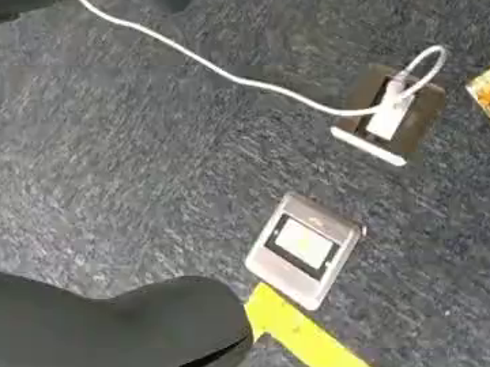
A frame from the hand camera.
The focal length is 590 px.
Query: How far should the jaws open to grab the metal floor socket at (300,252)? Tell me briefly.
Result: Edge to edge, the metal floor socket at (300,252) spans 0.099 metres.
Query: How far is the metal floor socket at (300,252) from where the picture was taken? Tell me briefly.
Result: In this image, the depth of the metal floor socket at (300,252) is roughly 0.655 metres.
